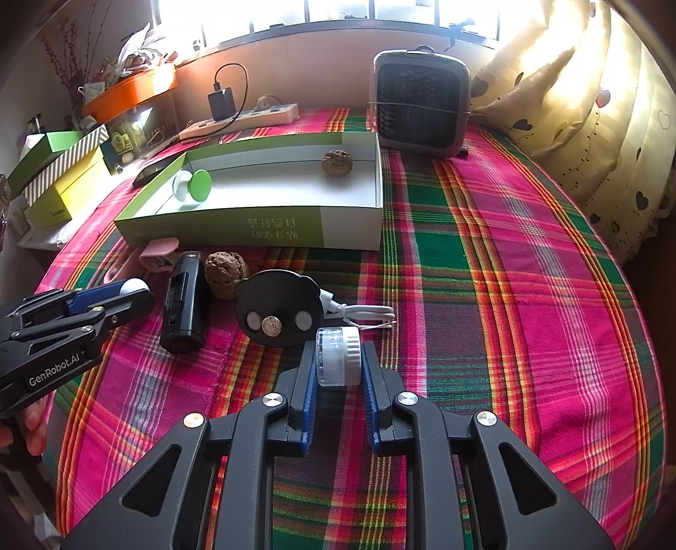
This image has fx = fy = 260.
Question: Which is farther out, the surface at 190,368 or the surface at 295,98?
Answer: The surface at 295,98

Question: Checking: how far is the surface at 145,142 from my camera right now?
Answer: 17.5 inches

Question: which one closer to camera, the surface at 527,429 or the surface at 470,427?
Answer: The surface at 470,427

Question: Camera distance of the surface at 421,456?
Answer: 2.0 inches

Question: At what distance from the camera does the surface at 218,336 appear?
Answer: 5.5 inches

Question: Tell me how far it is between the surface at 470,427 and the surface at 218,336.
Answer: 5.3 inches

